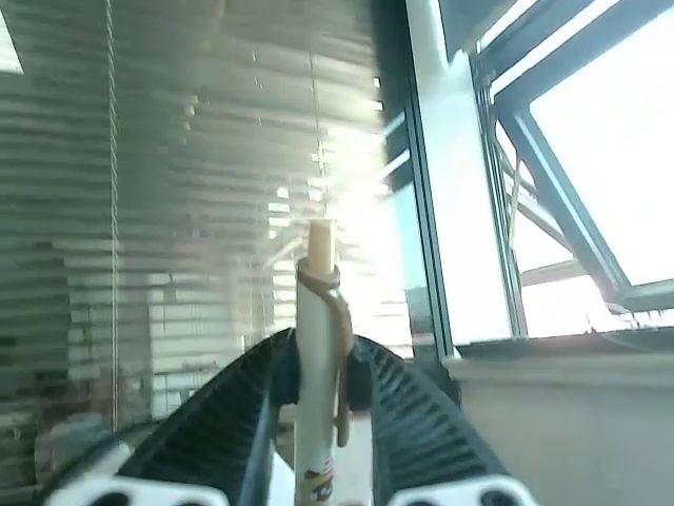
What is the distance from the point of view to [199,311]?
2.096ft

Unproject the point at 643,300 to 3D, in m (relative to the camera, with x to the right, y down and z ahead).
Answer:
(0.527, 0.084, 0.854)

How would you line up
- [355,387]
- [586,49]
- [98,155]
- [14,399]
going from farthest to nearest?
[586,49]
[98,155]
[14,399]
[355,387]

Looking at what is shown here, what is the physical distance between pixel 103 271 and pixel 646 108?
2.704ft

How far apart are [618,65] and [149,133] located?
0.718 metres

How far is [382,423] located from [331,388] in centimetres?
2.9

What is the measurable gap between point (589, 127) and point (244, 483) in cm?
89.9

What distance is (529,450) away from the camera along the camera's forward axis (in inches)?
25.58

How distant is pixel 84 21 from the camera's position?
0.644m

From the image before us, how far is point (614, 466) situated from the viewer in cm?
54.0

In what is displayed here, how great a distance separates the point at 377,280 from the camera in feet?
2.494

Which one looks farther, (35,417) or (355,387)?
(35,417)

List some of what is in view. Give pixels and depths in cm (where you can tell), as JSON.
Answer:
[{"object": "sill", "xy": [558, 369], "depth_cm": 56.9}, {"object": "dark-framed window", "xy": [569, 138]}, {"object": "pen", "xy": [315, 358], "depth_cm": 11.6}]

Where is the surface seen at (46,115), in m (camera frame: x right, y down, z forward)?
(-0.385, -0.176, 0.604)

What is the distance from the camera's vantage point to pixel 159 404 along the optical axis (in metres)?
0.601

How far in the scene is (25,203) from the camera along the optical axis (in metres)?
0.576

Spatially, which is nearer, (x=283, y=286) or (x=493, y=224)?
(x=283, y=286)

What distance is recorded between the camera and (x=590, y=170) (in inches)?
33.58
